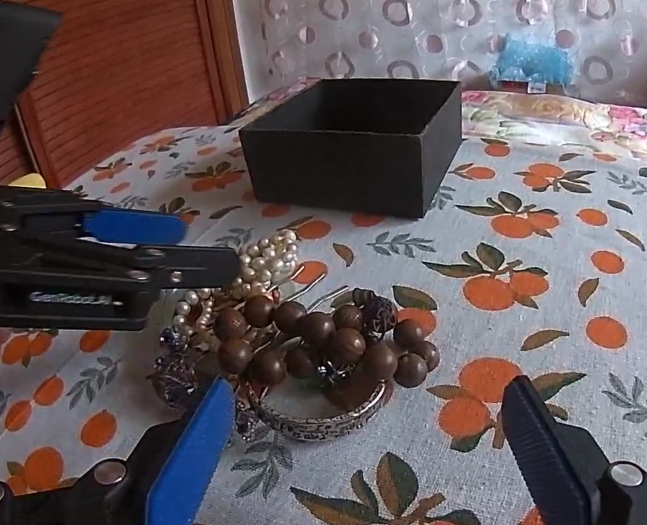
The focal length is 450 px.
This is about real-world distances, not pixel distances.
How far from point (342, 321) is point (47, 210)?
0.148m

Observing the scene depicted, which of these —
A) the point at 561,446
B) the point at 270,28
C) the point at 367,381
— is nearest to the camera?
the point at 561,446

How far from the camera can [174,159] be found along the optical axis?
440mm

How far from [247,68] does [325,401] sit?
97.99 inches

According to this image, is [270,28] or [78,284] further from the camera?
[270,28]

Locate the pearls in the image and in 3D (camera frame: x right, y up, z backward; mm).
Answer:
(268, 252), at (-28, 5, -233)

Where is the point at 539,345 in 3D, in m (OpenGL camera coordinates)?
(0.096, -0.037, -0.182)

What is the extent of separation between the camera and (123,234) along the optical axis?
0.224m

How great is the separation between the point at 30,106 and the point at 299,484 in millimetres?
1003

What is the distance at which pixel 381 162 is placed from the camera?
0.855 ft

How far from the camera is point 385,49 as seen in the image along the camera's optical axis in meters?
2.019

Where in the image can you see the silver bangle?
(327, 419)

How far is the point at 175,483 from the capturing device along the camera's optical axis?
75 millimetres

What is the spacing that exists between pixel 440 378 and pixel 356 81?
0.276 m

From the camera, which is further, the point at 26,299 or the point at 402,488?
the point at 402,488

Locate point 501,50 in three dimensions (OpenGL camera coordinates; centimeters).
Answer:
(81.1, 100.6, -181.9)

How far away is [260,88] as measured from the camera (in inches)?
94.37

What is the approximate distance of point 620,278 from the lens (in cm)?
20.4

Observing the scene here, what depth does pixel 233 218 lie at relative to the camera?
0.314 metres
